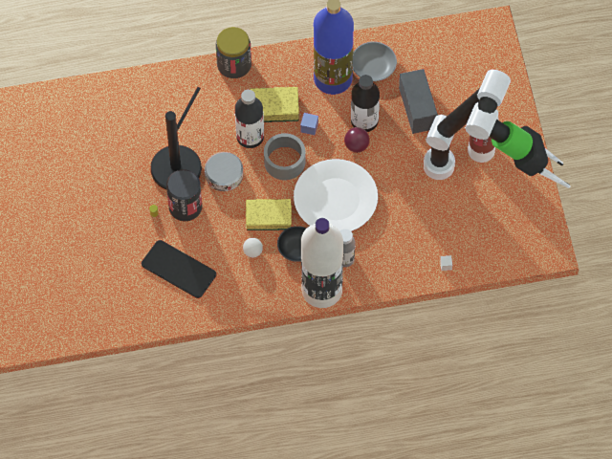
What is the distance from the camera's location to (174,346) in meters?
6.26

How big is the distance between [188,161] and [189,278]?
287 mm

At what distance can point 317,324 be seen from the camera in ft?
20.62

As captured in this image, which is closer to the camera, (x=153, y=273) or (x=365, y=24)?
(x=153, y=273)

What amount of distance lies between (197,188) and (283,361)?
931 mm

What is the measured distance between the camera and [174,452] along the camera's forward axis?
613.1 cm

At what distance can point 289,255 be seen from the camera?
17.943 feet

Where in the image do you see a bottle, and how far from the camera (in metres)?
(249, 120), 5.487 metres

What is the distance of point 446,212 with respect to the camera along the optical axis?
217.37 inches

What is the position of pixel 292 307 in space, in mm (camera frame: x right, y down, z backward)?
(-30, 168, -5418)

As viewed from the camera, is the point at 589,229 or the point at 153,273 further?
the point at 589,229

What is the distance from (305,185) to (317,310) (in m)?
0.30

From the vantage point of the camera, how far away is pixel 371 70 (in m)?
5.68

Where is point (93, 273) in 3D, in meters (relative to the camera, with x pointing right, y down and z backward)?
(-0.462, 0.097, -5.457)

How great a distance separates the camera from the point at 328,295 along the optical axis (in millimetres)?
5364

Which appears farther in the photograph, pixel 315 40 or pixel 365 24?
pixel 365 24

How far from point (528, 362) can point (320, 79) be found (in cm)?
104.5

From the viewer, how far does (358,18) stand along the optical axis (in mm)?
6694
